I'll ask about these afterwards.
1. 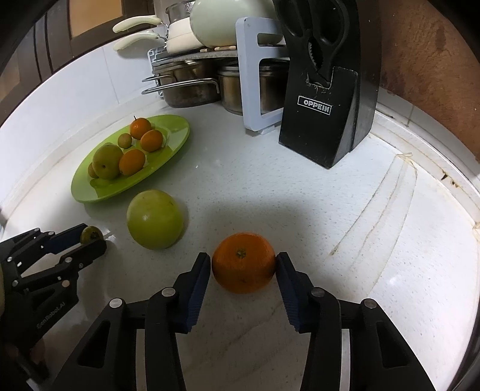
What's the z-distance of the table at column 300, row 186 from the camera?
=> approx. 7.4 in
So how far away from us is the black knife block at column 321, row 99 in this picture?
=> approx. 6.2 in
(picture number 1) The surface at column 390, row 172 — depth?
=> approx. 7.7 in
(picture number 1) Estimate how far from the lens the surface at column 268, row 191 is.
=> approx. 7.3 in
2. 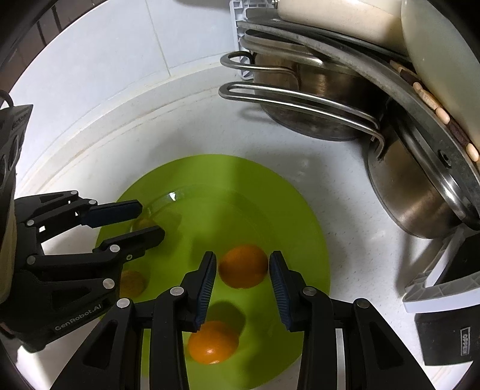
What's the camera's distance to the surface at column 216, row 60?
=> approx. 9.8 in
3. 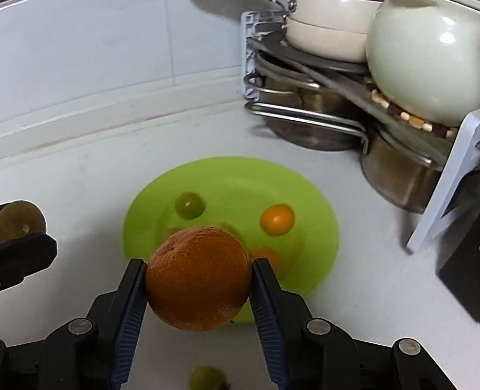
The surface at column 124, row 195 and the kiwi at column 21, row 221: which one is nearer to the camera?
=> the kiwi at column 21, row 221
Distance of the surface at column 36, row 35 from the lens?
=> approx. 14.1 in
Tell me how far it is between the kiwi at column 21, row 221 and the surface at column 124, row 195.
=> approx. 10.0 in
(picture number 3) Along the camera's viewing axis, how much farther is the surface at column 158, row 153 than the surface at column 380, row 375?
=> approx. 15.0 in
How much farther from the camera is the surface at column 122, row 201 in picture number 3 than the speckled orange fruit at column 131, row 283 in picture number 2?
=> 9.6 in
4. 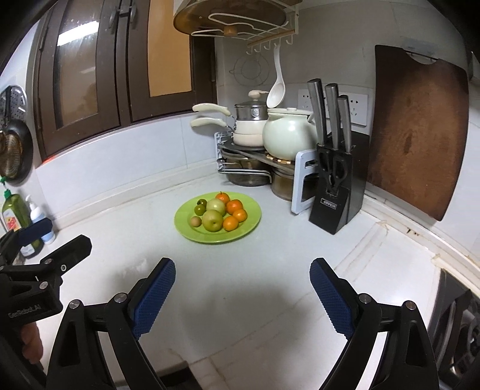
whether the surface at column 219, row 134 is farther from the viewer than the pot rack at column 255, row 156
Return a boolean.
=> true
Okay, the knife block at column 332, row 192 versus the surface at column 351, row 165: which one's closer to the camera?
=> the surface at column 351, row 165
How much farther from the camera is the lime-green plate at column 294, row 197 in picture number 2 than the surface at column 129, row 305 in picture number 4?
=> 3.5 in
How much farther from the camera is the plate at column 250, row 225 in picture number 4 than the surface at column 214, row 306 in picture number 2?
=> 11.4 in
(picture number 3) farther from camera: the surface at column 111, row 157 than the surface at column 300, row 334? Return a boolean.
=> true
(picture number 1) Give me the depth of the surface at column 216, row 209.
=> approx. 6.9 in
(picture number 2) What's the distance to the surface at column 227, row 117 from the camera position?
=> approx. 9.5 in
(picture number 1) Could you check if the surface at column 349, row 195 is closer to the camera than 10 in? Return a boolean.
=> true
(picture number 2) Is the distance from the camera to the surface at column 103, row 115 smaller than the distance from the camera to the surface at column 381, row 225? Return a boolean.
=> false
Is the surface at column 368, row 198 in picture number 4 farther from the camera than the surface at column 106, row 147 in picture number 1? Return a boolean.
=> true
